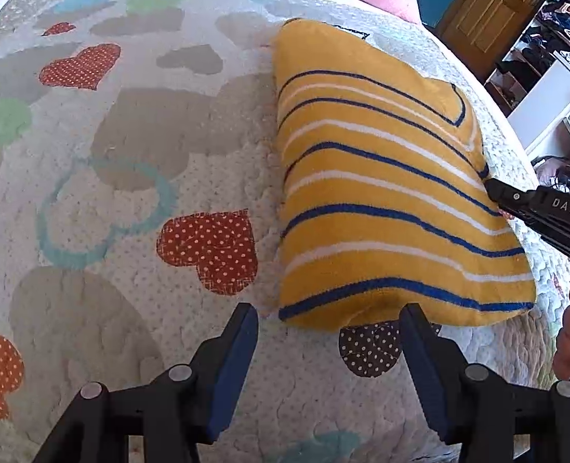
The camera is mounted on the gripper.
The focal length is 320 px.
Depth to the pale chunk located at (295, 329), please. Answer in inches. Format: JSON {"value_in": null}
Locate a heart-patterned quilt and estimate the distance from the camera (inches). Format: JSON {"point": [123, 168], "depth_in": 7.8}
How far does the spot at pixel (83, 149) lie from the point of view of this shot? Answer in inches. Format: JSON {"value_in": 7.8}
